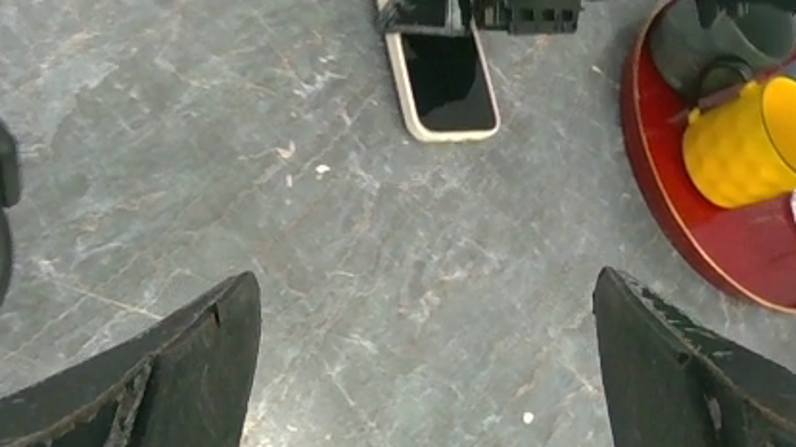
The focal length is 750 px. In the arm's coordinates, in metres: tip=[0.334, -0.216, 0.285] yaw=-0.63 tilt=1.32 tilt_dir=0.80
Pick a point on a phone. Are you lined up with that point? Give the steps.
Phone: pixel (444, 83)
Where the gripper would land, going straight down: (167, 419)
Gap right in the image ≈ 0.149 m
Gap up in the image ≈ 0.226 m
Image right, in the arm's axes = (cos(yaw), sin(yaw)) = (cos(-0.63), sin(-0.63)) = (0.808, -0.589)
Image up, in the arm's axes = (-sin(yaw), cos(yaw)) = (0.589, 0.808)
Move = gap right × image right + gap up × image up = 0.149 × (0.808, -0.589) + 0.226 × (0.589, 0.808) = (0.254, 0.095) m
Target = tip + move = (0.334, -0.216) + (0.254, 0.095) = (0.588, -0.121) m
Distance to move = √(0.254² + 0.095²) = 0.271 m
Lined up (within 0.02 m)? 0.271 ≥ 0.02, so no
